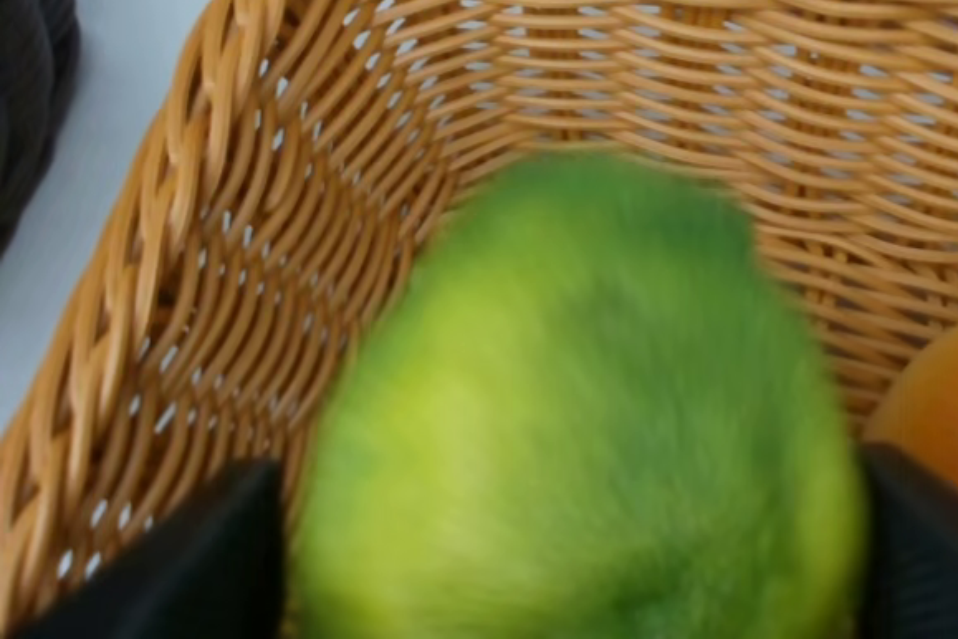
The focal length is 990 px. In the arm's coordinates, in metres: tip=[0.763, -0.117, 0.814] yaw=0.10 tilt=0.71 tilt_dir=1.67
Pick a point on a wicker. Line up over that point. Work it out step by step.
Wicker: at (546, 27)
Going straight down, the gripper lands at: (566, 503)
Error right in the picture ≈ 0.000 m
Error up in the picture ≈ 0.093 m
Picture right, in the arm's axes = (cos(yaw), sin(yaw)) = (cos(0.10), sin(0.10)) = (0.995, 0.100)
Picture up, in the arm's axes = (-sin(yaw), cos(yaw)) = (-0.100, 0.995)
Move = error right × picture right + error up × picture up = 0.000 × (0.995, 0.100) + 0.093 × (-0.100, 0.995) = (-0.009, 0.093) m
Goal = tip + move = (0.763, -0.117) + (-0.009, 0.093) = (0.754, -0.024) m
Distance to move = √((-0.009)² + 0.093²) = 0.093 m
Already lined up (within 0.02 m)? 0.093 ≥ 0.02, so no
